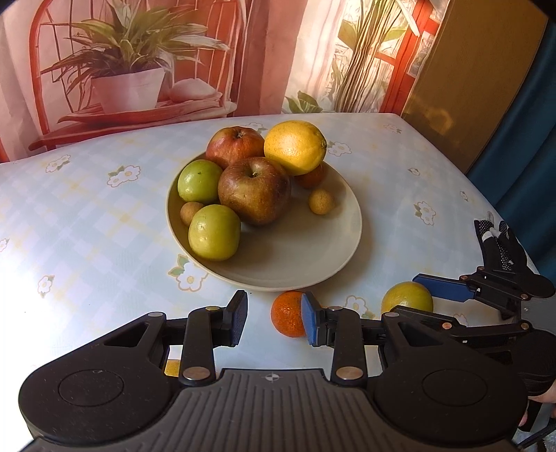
open gripper how much for the large yellow citrus seen at (294, 146)? Use a full sentence.
Answer:
To grasp the large yellow citrus seen at (294, 146), the gripper must open about 2.3 inches.
Of the loose mandarin seen at (287, 315) and the beige plate seen at (295, 257), which has the smaller depth? Use a full sentence.
Answer:
Between the beige plate seen at (295, 257) and the loose mandarin seen at (287, 315), the nearer to the camera turns out to be the loose mandarin.
